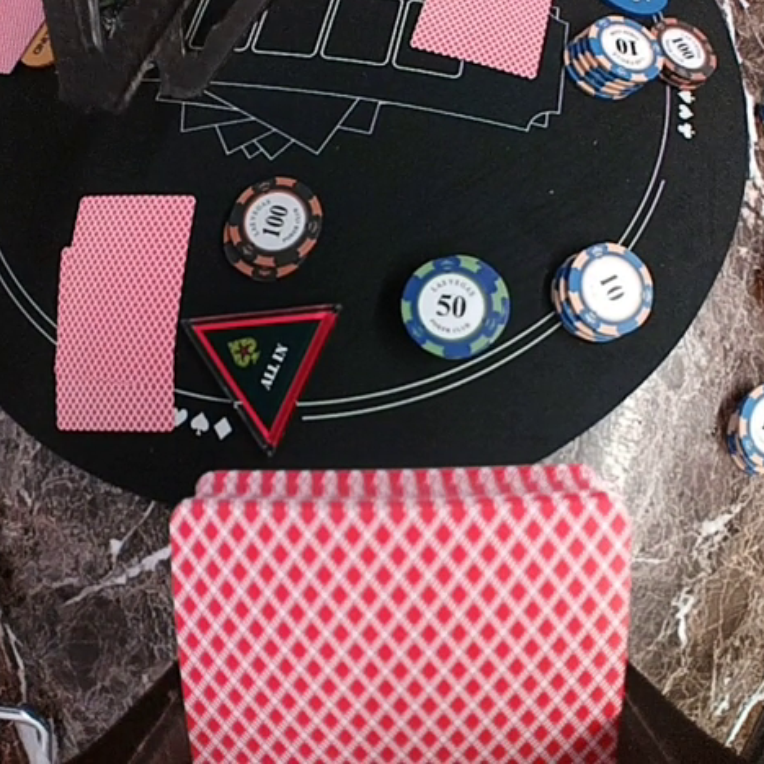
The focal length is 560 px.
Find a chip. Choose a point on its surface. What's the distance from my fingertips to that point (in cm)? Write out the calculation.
Where the fingertips would meet: at (399, 671), depth: about 9.2 cm
Chip: at (456, 297), depth: about 21.7 cm
Forward = object depth - fingertip depth = 21.7 - 9.2 = 12.5 cm
Right of the fingertips: about 2.5 cm
Down from the fingertips: about -8.4 cm
Distance = sqrt(forward^2 + right^2 + down^2) = sqrt(12.5^2 + 2.5^2 + (-8.4)^2) = 15.3 cm
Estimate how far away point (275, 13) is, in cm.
24.2
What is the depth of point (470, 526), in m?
0.069
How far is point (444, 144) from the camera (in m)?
0.238
